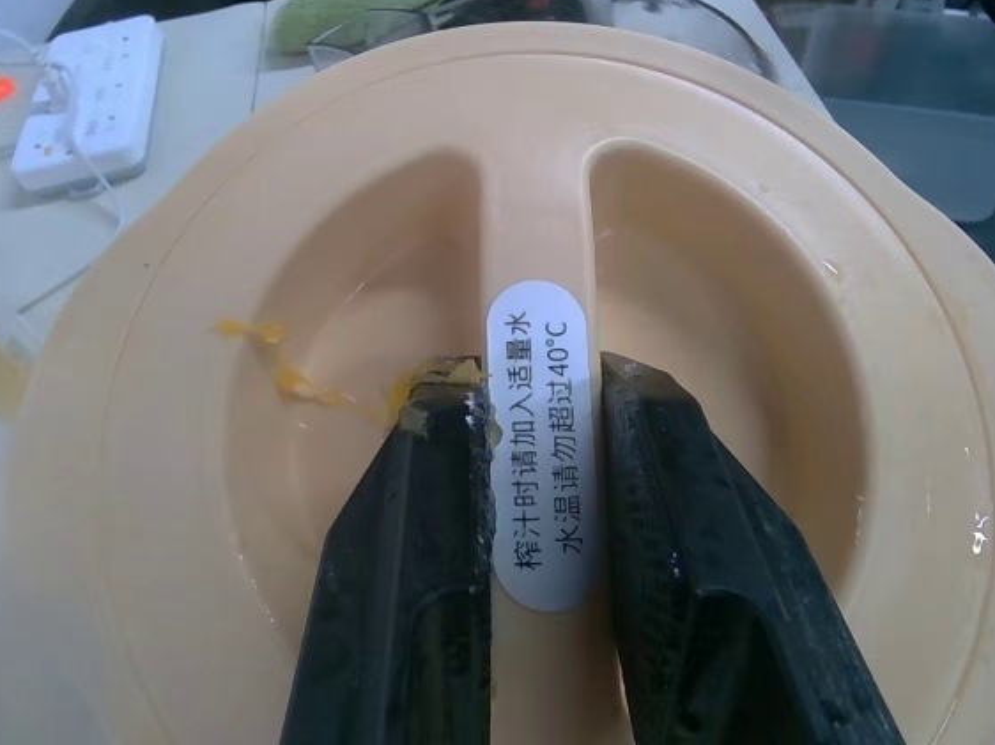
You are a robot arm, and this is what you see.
Of the white oval sticker seen at (537, 448) and the cream lid seen at (755, 337), the camera is closer to the white oval sticker.
In the real scene, the cream lid seen at (755, 337) and the white oval sticker seen at (537, 448) are separated by 2 inches, point to point.
